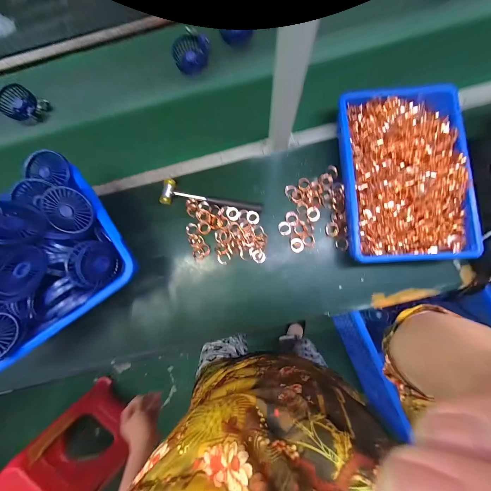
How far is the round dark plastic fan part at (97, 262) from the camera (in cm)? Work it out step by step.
Edge pixels: (64, 265), (123, 265)
Actual size ≈ 11.7 cm
Apparent size = 123 − 64 = 59 px
Focal length ≈ 220 px
Distance from the camera = focal length × actual size / apparent size = 220 × 11.7 / 59 = 43.6 cm
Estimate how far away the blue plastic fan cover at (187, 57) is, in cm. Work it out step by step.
Edge pixels: (190, 33), (190, 76)
Actual size ≈ 11.2 cm
Apparent size = 76 − 33 = 43 px
Distance from the camera = focal length × actual size / apparent size = 220 × 11.2 / 43 = 57.3 cm
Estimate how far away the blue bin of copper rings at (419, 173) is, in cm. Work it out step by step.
Edge pixels: (410, 87), (410, 261)
Actual size ≈ 37.2 cm
Apparent size = 261 − 87 = 174 px
Distance from the camera = focal length × actual size / apparent size = 220 × 37.2 / 174 = 47.0 cm
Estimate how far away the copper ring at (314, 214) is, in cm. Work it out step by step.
Edge pixels: (313, 206), (313, 222)
Actual size ≈ 3.7 cm
Apparent size = 222 − 206 = 16 px
Distance from the camera = focal length × actual size / apparent size = 220 × 3.7 / 16 = 50.9 cm
